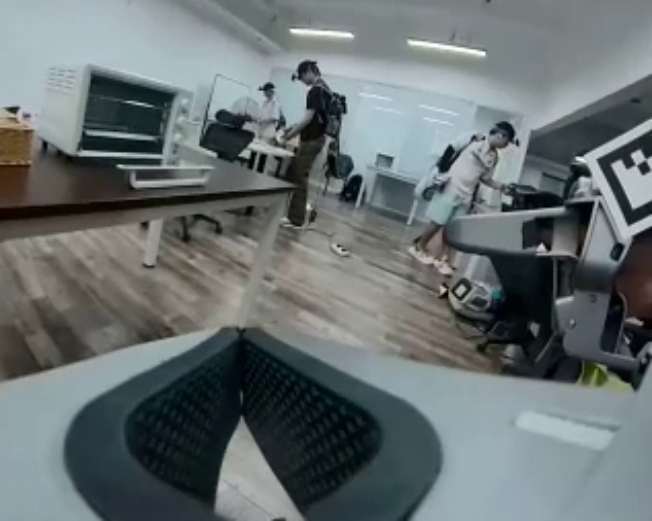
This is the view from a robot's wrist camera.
Checking the spot at pixel (198, 206) against the spot at pixel (295, 209), the one with less depth is the spot at pixel (198, 206).
From where the picture was taken, the spot at pixel (286, 38) is about 5.85 metres away.
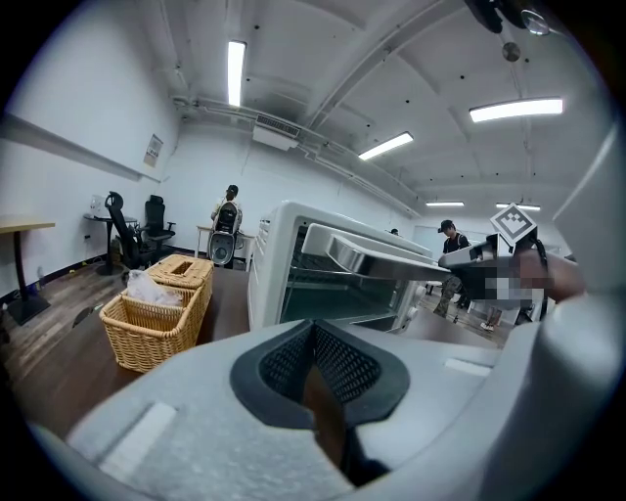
Checking the spot at pixel (304, 113) against the spot at pixel (384, 210), the one with less depth is the spot at pixel (304, 113).
From where the picture was taken, the spot at pixel (313, 380) is about 0.20 metres away.
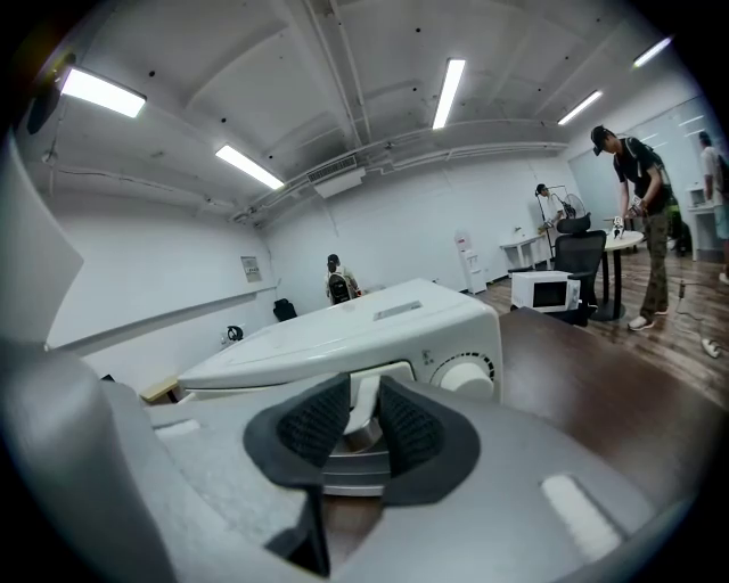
Checking the spot at pixel (490, 315) against the spot at pixel (504, 389), the one with less depth is the spot at pixel (490, 315).
From where the picture was taken, the spot at pixel (349, 187) is about 3.25 metres away.
